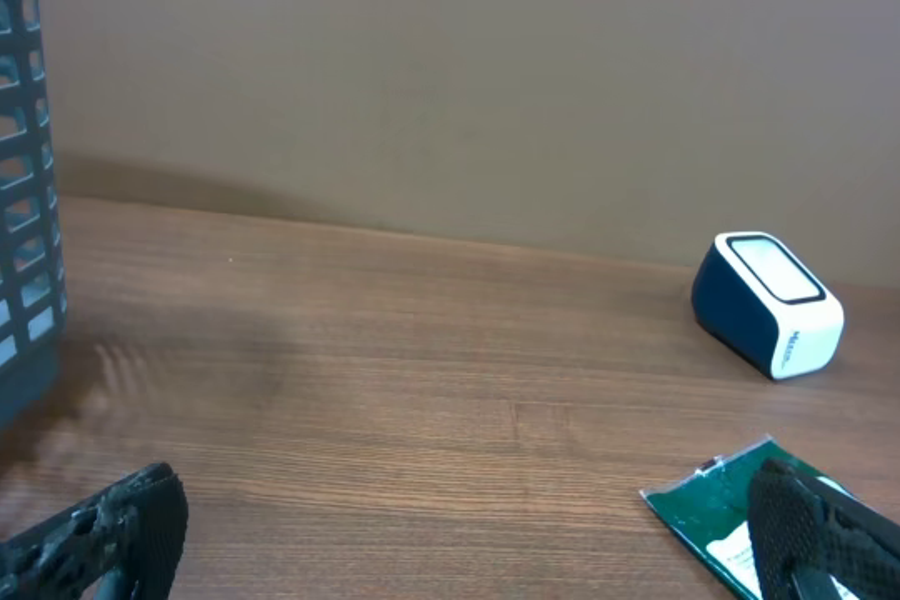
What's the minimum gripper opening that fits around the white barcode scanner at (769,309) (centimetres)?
The white barcode scanner at (769,309): about 13.9 cm.
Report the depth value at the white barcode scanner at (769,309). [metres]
It's 0.450 m away.
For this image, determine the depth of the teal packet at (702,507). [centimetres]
About 32.8 cm from the camera.
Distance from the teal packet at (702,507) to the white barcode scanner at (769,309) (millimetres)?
They're about 202 mm apart.
